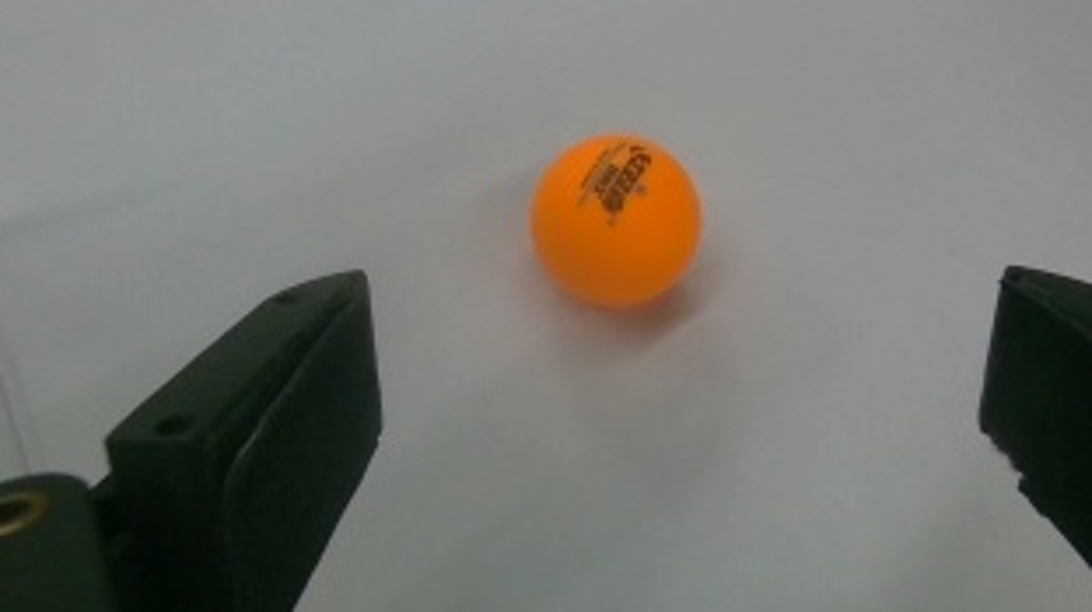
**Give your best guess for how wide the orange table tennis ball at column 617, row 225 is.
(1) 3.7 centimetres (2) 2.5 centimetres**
(1)

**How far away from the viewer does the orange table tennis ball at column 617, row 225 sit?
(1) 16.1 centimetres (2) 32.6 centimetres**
(1)

